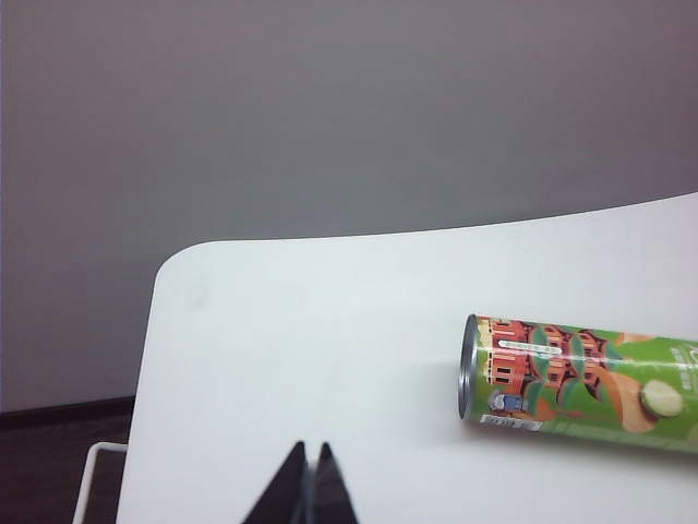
What's the along-axis gap between the gripper tips and the tub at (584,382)? [cm] Number only. -> 14.5
How far to the left or right of where the gripper is pointing is the tub? [cm] -> right 13.2
